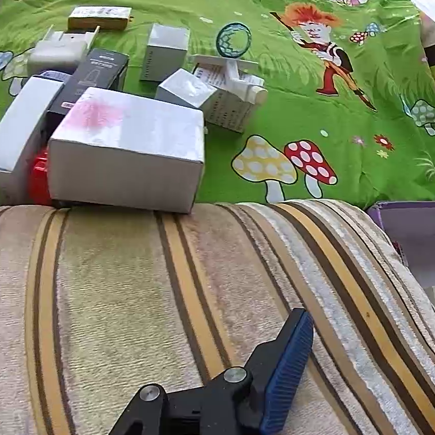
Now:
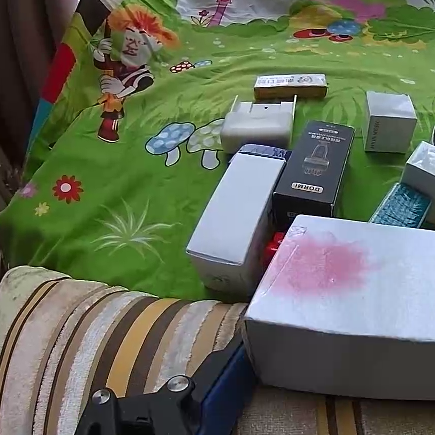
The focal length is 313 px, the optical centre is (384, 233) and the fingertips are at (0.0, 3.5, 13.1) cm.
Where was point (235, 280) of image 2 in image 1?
[12, 188]
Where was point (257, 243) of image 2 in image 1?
[28, 155]
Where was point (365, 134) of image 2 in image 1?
[142, 64]
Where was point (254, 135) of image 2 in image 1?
[53, 62]
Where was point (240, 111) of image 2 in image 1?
[51, 40]
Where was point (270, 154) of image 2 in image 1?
[55, 77]
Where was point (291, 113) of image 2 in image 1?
[86, 42]
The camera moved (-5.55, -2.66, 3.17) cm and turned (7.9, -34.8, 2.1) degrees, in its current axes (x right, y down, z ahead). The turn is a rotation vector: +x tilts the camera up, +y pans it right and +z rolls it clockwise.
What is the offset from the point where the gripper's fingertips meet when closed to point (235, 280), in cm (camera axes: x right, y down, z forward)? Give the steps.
Same point in image 1: (12, 188)
Lens distortion: too large to triangulate
Depth ≈ 15.5 cm
Right of the camera ≈ -8.0 cm
Down from the camera ≈ 2.6 cm
From the fingertips = (right, down, depth) − fingertips = (-8.0, 2.6, 15.5) − (0.0, 3.5, 13.1) = (-8.0, -0.9, 2.4) cm
Would closing now pinch that exact spot? no
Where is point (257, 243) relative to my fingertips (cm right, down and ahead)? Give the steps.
Same point in image 1: (28, 155)
Lens distortion: too large to triangulate
Depth ≈ 16.2 cm
Right of the camera ≈ -7.0 cm
Down from the camera ≈ 0.6 cm
From the fingertips = (right, down, depth) − fingertips = (-7.0, 0.6, 16.2) − (0.0, 3.5, 13.1) = (-7.0, -2.9, 3.1) cm
Would closing now pinch that exact spot? no
